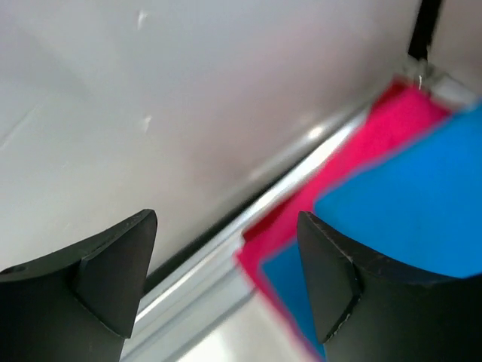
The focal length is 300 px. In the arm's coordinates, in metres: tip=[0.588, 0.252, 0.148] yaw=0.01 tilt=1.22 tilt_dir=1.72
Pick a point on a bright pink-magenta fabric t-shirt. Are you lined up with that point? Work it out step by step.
Bright pink-magenta fabric t-shirt: at (361, 151)
Where the gripper would land if it went straight down: (269, 238)
Offset right in the image ≈ 0.074 m
Offset up in the image ≈ 0.058 m
Image right, in the arm's axes = (cos(yaw), sin(yaw)) = (cos(0.01), sin(0.01)) = (1.000, 0.010)
Image up, in the arm's axes = (-sin(yaw), cos(yaw)) = (-0.010, 1.000)
Move = offset right · image right + offset up · image up = 0.074 · (1.000, 0.010) + 0.058 · (-0.010, 1.000) = (0.073, 0.059) m
Goal = tip + move = (0.588, 0.252) + (0.073, 0.059) = (0.661, 0.311) m
Distance to move = √(0.073² + 0.059²) = 0.094 m
Lined up (within 0.02 m)? 0.094 ≥ 0.02, so no
